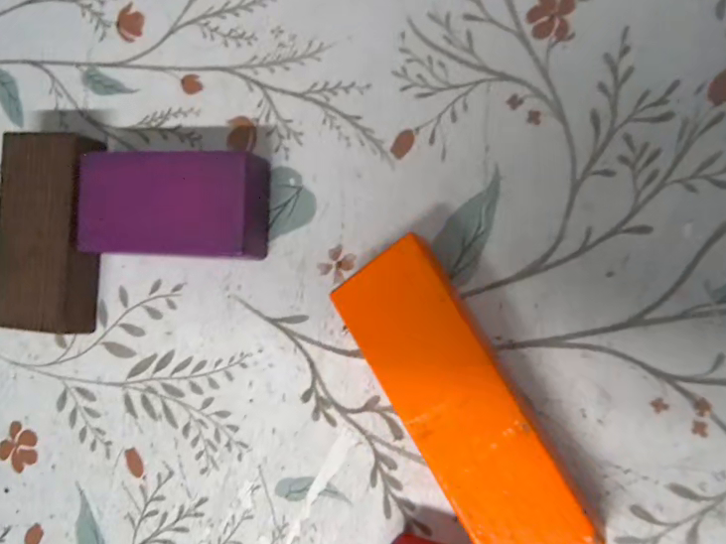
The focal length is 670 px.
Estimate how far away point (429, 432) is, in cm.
17.6
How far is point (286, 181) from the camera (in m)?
0.205
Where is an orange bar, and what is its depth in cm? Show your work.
Pixel: (460, 410)
Edges: (416, 444), (510, 389)
Size in pixels = sqrt((510 - 416)**2 + (444 - 389)**2) = 109 px
Physical size ~ 2.8 cm
Depth = focal length * physical size / size in pixels = 670 * 2.8 / 109 = 17.2 cm
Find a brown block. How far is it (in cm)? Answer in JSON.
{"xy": [43, 269], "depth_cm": 21.3}
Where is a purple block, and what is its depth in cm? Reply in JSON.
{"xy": [162, 204], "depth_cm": 20.1}
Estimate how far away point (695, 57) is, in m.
0.171
